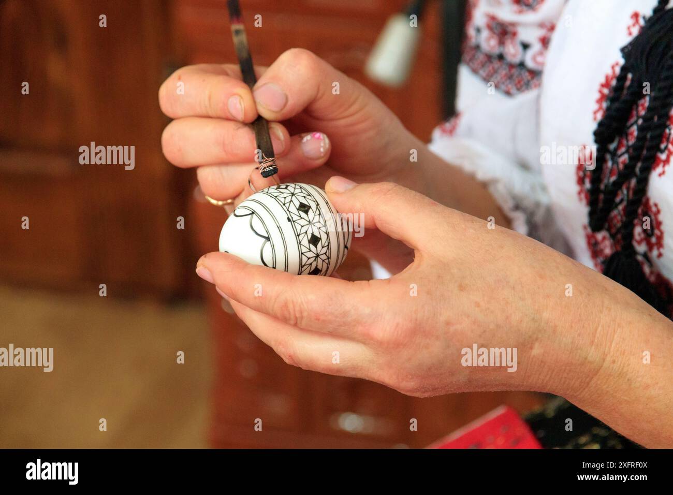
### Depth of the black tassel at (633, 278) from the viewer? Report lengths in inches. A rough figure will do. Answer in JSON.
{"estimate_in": 19}

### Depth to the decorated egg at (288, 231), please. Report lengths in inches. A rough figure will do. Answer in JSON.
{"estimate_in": 17}

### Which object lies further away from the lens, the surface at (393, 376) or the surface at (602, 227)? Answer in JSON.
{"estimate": "surface at (602, 227)"}

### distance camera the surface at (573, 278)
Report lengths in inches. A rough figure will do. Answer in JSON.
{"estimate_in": 17}

